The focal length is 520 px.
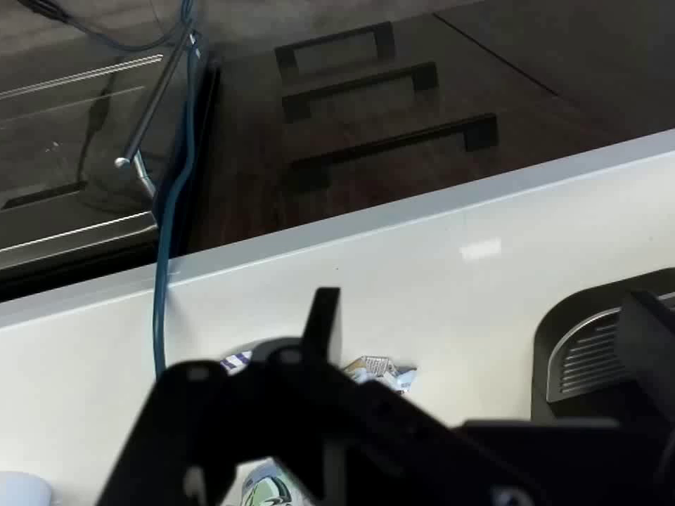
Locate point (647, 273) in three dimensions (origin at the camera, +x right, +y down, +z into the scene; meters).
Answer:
(0.320, 0.021, 0.509)

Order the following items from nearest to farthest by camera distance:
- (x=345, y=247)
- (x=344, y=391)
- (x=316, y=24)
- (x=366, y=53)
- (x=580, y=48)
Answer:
(x=344, y=391), (x=345, y=247), (x=580, y=48), (x=366, y=53), (x=316, y=24)

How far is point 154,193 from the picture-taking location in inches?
20.14

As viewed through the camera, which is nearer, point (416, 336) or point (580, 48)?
point (416, 336)

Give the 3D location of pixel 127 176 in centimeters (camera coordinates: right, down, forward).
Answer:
(-21.9, -8.0, 56.5)

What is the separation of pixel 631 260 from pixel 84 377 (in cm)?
53.2

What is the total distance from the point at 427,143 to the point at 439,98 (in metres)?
0.168

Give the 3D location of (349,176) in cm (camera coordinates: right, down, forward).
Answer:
(1.3, -8.3, 56.0)

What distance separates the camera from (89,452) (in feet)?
1.790

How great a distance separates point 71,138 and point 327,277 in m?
0.463

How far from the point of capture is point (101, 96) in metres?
0.843

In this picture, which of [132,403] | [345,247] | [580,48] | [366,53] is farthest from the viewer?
[366,53]

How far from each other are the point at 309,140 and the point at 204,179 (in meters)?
0.135

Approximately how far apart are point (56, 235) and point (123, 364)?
0.134 m

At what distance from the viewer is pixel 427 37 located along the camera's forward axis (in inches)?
36.21

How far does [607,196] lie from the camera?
447mm

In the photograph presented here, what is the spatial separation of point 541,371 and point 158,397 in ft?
1.691

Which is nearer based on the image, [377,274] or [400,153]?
[377,274]

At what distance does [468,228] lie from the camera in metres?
0.448

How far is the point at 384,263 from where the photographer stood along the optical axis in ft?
1.504

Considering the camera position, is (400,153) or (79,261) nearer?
(79,261)

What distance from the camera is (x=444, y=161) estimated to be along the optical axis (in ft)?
1.807

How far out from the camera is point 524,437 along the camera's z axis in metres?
0.090
